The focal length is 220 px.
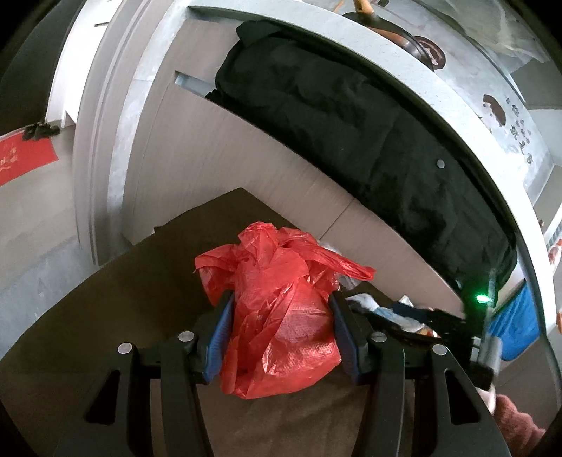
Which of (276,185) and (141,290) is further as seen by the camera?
(276,185)

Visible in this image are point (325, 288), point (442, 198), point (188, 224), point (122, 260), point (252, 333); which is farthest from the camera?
point (442, 198)

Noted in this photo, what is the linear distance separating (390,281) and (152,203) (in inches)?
21.60

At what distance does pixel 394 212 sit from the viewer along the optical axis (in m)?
0.287

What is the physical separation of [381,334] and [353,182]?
0.254 m

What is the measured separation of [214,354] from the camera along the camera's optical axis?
2.87 inches

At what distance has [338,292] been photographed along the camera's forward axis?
0.113m

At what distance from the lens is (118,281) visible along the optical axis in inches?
5.23

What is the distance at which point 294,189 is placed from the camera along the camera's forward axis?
34.1 centimetres

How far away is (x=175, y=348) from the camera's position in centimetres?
6.5

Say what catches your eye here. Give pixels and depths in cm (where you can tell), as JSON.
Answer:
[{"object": "crumpled red plastic bag", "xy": [278, 316], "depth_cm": 9.4}, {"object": "blue towel", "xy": [516, 327]}, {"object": "dark brown table", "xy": [116, 295], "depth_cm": 12.4}]

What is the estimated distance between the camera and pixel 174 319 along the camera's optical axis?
143 millimetres

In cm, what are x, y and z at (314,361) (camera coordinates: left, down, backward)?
(-1.7, 6.3, -9.6)

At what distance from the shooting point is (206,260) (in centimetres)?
12.9

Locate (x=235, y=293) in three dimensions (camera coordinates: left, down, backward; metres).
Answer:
(0.024, 0.029, -0.108)

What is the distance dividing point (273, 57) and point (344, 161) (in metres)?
0.197

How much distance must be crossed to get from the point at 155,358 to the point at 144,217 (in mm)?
533

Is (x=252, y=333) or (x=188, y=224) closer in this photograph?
(x=252, y=333)
